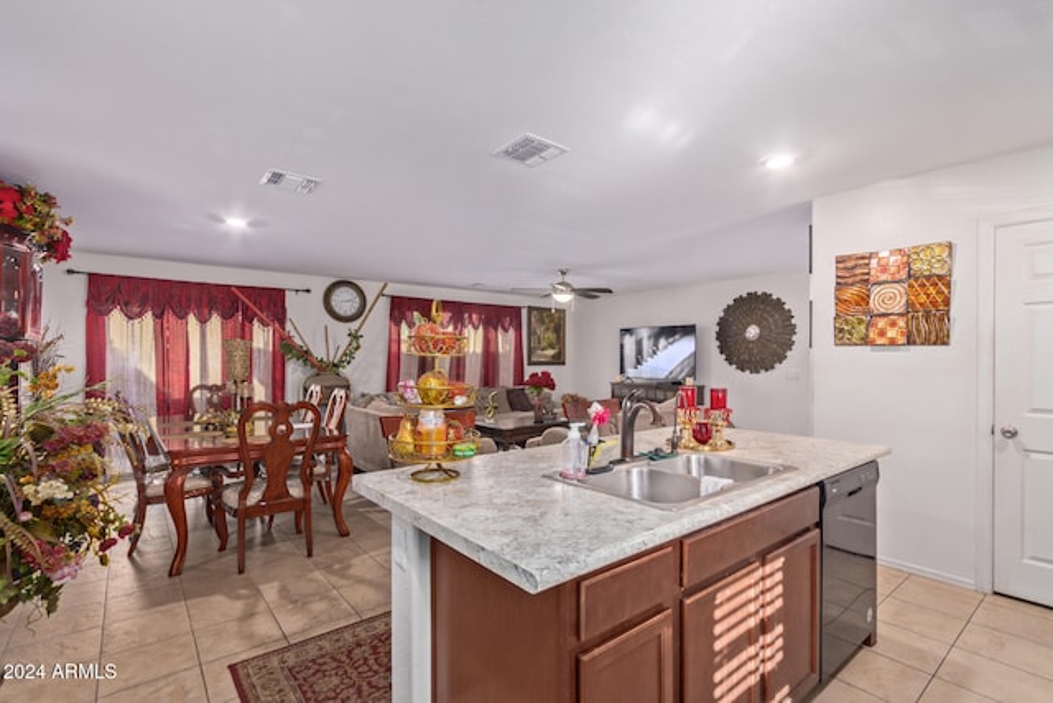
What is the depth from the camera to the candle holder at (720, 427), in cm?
235.4
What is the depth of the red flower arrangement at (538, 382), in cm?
539.6
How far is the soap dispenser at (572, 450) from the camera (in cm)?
178.6
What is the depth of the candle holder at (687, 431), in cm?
240.2
